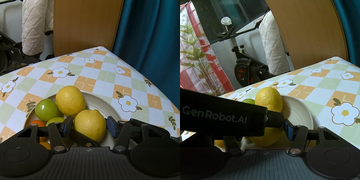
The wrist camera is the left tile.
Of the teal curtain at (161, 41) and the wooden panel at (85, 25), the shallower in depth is the teal curtain.
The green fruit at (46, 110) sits 17.1 cm from the camera.
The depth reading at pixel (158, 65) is 36.3 cm.
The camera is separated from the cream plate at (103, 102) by 22.0 cm.
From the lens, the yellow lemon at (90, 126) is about 13.4 cm away.
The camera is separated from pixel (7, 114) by 19.1 cm.
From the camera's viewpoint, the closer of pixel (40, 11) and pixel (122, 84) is pixel (122, 84).
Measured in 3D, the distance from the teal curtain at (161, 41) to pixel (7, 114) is 56.4 cm.
